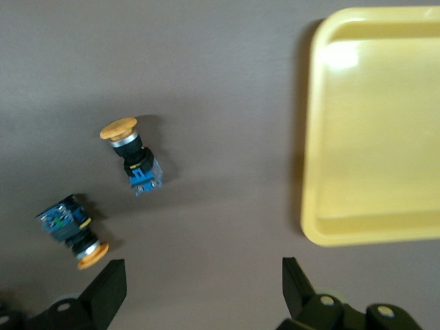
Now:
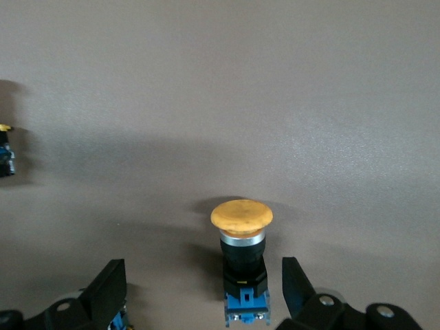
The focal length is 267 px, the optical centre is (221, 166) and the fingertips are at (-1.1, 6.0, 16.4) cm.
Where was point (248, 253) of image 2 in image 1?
[128, 148]
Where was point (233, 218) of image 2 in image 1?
[110, 130]
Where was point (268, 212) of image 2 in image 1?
[131, 120]
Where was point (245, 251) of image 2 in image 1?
[126, 147]
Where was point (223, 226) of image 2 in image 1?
[105, 137]
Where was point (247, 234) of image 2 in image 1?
[122, 137]
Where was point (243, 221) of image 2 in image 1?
[114, 130]
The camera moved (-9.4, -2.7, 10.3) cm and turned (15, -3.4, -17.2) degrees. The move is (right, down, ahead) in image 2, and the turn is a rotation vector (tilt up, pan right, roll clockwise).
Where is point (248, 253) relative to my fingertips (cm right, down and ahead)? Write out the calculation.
In image 1: (128, 148)
Lens distortion: small
Without the rotation = (128, 148) rotated by (-15, 3.4, 17.2) degrees = (144, 193)
Parallax in x = 144 - 248 = -104 px
Pixels from centre = 144 - 221 = -77 px
Depth = (focal length × move right - pixels from centre × move ahead) / parallax = (267 × (-9.4) - (-77) × 10.3) / (-104) = (-2509.8 - (-793.1)) / (-104) = -1716.7 / (-104) = 16.5 cm
Right of the camera = (x - centre x) × depth / focal length = (248 - 221) × 16.5 / 267 = 1.7 cm
Down from the camera = (y - centre y) × depth / focal length = (253 - 166) × 16.5 / 267 = 5.4 cm
From the fingertips = (right, down, depth) - fingertips = (1.7, 5.4, 16.5) - (-1.1, 6.0, 16.4) = (2.8, -0.6, 0.1) cm
Between the fingers? maybe
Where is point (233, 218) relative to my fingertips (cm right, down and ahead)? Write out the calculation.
In image 1: (110, 130)
Lens distortion: small
Without the rotation = (110, 130) rotated by (-15, 3.4, 17.2) degrees = (134, 171)
Parallax in x = 134 - 233 = -99 px
Pixels from centre = 134 - 221 = -87 px
Depth = (focal length × move right - pixels from centre × move ahead) / parallax = (267 × (-9.4) - (-87) × 10.3) / (-99) = (-2509.8 - (-896.1)) / (-99) = -1613.7 / (-99) = 16.3 cm
Right of the camera = (x - centre x) × depth / focal length = (233 - 221) × 16.3 / 267 = 0.7 cm
Down from the camera = (y - centre y) × depth / focal length = (218 - 166) × 16.3 / 267 = 3.2 cm
From the fingertips = (right, down, depth) - fingertips = (0.7, 3.2, 16.3) - (-1.1, 6.0, 16.4) = (1.8, -2.8, -0.1) cm
Between the fingers? no
